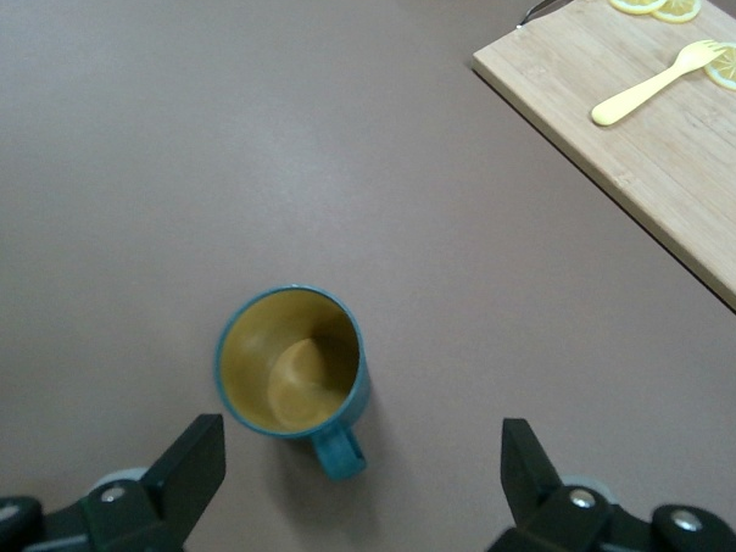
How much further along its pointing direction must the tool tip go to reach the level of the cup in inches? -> Approximately 7.1 in
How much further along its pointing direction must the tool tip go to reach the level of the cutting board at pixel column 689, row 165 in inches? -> Approximately 9.6 in
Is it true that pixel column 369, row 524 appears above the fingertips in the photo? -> No
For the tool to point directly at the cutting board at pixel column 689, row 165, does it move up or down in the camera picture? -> Up
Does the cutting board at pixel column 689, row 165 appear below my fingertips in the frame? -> No
